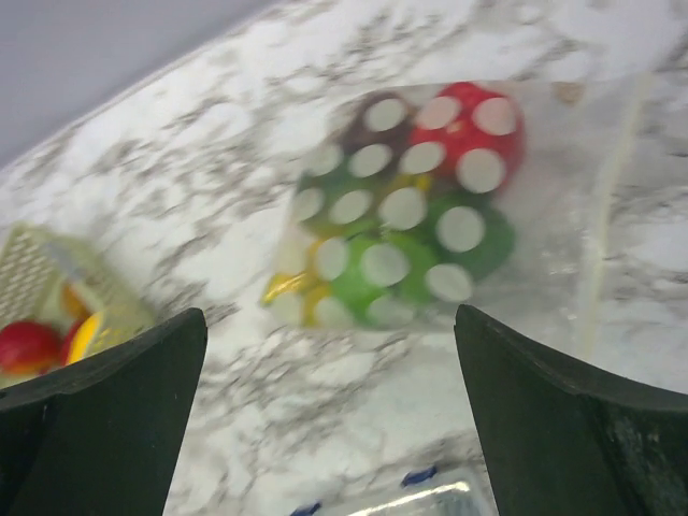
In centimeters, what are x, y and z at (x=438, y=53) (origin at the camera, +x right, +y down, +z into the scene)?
(8.7, -19.8, 40.1)

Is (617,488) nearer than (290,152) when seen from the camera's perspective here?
Yes

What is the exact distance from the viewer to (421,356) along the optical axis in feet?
1.250

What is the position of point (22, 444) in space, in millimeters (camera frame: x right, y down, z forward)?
(-51, 29, 65)

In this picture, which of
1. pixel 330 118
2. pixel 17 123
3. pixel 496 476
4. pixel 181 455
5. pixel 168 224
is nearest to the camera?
pixel 496 476

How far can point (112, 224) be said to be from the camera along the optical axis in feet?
1.846

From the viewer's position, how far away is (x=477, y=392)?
0.127 meters

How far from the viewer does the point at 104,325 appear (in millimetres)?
440

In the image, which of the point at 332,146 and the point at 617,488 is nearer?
the point at 617,488

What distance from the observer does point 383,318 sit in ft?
0.904

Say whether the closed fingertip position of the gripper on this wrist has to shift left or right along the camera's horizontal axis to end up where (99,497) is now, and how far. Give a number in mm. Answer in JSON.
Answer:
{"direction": "left", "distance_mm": 44}

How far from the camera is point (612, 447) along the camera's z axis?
0.062m

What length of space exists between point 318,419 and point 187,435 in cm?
17.3

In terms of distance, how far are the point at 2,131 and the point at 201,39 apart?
0.343m

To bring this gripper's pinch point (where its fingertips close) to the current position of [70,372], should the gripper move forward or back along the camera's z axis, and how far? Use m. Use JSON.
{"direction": "back", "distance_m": 0.060}

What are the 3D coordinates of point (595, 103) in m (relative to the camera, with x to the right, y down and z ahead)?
(0.204, -0.128, 0.342)

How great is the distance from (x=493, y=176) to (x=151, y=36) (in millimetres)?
457

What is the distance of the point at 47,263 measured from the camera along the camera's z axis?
22.27 inches

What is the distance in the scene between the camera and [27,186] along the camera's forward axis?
2.135ft

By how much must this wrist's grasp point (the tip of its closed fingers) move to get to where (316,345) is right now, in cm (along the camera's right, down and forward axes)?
(-2.4, 6.6, 27.5)

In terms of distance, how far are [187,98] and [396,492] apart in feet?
1.652

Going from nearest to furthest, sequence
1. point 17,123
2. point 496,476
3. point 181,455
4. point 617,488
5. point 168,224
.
point 617,488 → point 496,476 → point 181,455 → point 168,224 → point 17,123

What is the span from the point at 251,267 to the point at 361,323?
0.219 metres

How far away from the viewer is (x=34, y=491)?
6.9 centimetres

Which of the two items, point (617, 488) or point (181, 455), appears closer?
point (617, 488)

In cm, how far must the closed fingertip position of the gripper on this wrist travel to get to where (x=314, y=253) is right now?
15.4

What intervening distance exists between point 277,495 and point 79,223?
455 mm
